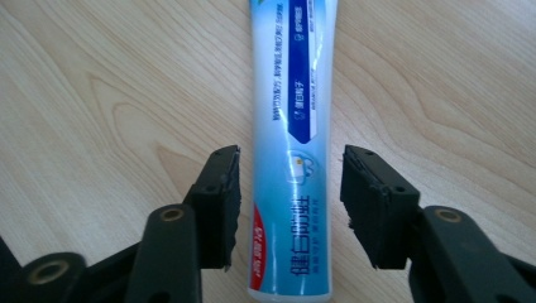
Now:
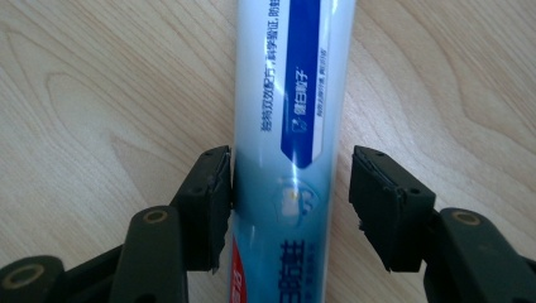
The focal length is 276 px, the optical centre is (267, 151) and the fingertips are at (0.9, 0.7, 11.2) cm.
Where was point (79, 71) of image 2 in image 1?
[137, 101]
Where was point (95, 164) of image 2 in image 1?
[143, 168]
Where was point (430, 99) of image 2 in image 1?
[398, 107]
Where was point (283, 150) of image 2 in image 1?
[289, 131]
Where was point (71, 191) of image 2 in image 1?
[121, 190]
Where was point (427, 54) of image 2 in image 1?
[391, 77]
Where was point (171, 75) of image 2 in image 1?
[204, 100]
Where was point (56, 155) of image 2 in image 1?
[113, 163]
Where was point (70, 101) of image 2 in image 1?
[128, 122]
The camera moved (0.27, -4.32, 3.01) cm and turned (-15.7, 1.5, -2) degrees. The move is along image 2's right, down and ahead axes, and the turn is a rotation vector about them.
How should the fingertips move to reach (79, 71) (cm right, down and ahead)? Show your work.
Same point in image 1: (137, 101)
Lens distortion: small
Corrected for the turn = (137, 101) rotated by (15.7, -1.5, 2) degrees = (118, 10)
Parallax in y = 10 - 71 = -61 px
Pixels from centre = 10 - 151 = -141 px
Depth = (focal length · move down - pixels from centre · move ahead) / parallax = (276 · (-4.32) - (-141) · 3.01) / (-61) = (-1192.32 - (-424.41)) / (-61) = -767.91 / (-61) = 12.6 cm
Right of the camera = (x - centre x) · depth / focal length = (79 - 267) · 12.6 / 276 = -8.6 cm
Down from the camera = (y - centre y) · depth / focal length = (71 - 151) · 12.6 / 276 = -3.7 cm
Offset = (right, down, depth) - fingertips = (-8.6, -3.7, 12.6) - (0.9, 0.7, 11.2) = (-9.5, -4.4, 1.4) cm
Is that point where the fingertips would close? no
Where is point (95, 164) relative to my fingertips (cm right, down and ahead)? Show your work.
Same point in image 1: (143, 168)
Lens distortion: small
Corrected for the turn = (143, 168) rotated by (15.7, -1.5, 2) degrees = (132, 86)
Parallax in y = 86 - 164 = -78 px
Pixels from centre = 86 - 151 = -65 px
Depth = (focal length · move down - pixels from centre · move ahead) / parallax = (276 · (-4.32) - (-65) · 3.01) / (-78) = (-1192.32 - (-195.65)) / (-78) = -996.67 / (-78) = 12.8 cm
Right of the camera = (x - centre x) · depth / focal length = (95 - 267) · 12.8 / 276 = -8.0 cm
Down from the camera = (y - centre y) · depth / focal length = (164 - 151) · 12.8 / 276 = 0.6 cm
Offset = (right, down, depth) - fingertips = (-8.0, 0.6, 12.8) - (0.9, 0.7, 11.2) = (-8.9, -0.1, 1.6) cm
Is that point where the fingertips would close? no
